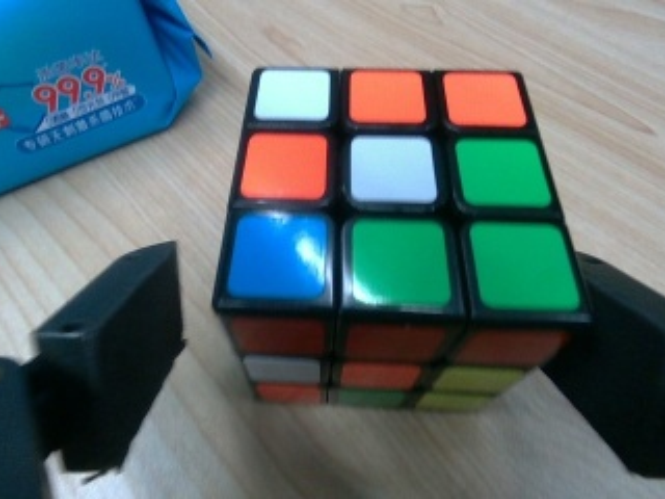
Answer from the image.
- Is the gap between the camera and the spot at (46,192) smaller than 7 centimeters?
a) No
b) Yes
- a
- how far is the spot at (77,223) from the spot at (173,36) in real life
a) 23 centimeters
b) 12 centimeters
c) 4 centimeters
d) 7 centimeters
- d
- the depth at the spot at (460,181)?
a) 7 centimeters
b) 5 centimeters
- a
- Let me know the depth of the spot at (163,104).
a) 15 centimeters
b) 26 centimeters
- a
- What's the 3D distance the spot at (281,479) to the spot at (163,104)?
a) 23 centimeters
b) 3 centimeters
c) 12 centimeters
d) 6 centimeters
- c
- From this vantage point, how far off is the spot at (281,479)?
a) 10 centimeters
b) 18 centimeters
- a
